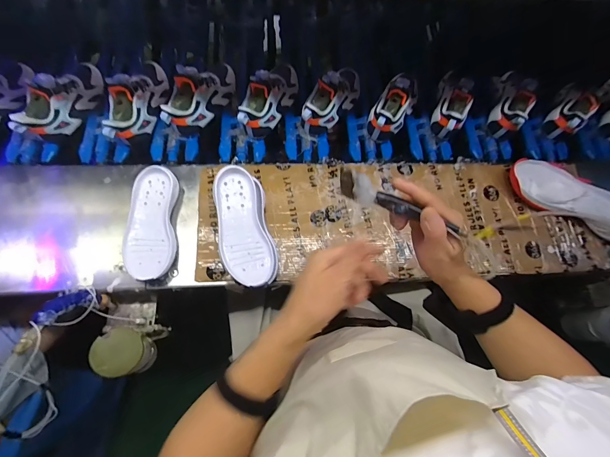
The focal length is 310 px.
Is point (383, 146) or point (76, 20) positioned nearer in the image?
point (383, 146)

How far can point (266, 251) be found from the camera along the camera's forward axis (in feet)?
1.701

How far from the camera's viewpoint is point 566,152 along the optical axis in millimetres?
652

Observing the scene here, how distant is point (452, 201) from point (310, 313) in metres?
0.407

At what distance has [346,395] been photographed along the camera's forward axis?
25.8 centimetres

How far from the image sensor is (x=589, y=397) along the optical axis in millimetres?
220

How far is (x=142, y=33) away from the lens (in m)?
0.723

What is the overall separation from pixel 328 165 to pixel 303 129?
0.360 ft

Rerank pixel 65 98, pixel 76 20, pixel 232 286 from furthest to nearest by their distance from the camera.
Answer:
1. pixel 76 20
2. pixel 65 98
3. pixel 232 286

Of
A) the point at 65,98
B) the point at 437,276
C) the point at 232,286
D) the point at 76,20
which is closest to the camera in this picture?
the point at 437,276

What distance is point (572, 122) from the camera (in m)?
0.590

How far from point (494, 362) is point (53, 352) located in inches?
38.68

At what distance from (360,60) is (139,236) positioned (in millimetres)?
672

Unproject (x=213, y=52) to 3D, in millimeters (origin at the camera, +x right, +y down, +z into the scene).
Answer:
(-266, -513, 895)

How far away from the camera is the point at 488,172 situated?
1.994 ft

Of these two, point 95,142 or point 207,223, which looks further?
point 95,142

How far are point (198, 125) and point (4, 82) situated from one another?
0.374 m

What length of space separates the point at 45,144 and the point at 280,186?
1.544ft

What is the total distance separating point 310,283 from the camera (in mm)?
335

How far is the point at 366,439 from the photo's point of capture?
21.4 cm

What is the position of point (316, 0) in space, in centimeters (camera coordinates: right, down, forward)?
(2.8, -53.7, 72.4)

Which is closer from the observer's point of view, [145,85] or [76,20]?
[145,85]

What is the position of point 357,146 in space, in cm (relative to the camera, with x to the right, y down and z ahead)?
(11.3, -17.9, 66.7)
